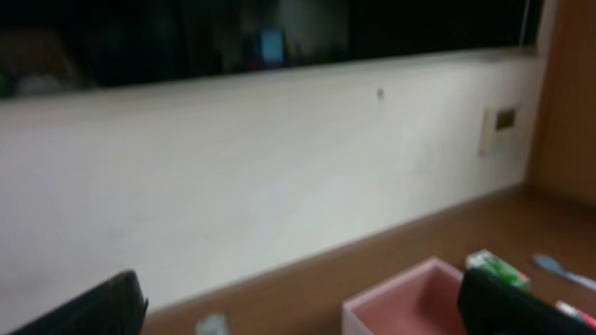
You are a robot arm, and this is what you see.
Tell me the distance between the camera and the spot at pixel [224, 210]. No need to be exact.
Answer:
approximately 24 inches
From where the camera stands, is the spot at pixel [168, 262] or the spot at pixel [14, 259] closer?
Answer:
the spot at pixel [14, 259]
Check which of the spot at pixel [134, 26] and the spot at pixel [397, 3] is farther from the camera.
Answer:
the spot at pixel [397, 3]
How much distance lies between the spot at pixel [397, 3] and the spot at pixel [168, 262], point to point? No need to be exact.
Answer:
approximately 25 inches
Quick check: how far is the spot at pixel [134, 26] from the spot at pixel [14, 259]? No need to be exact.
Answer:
approximately 15 inches
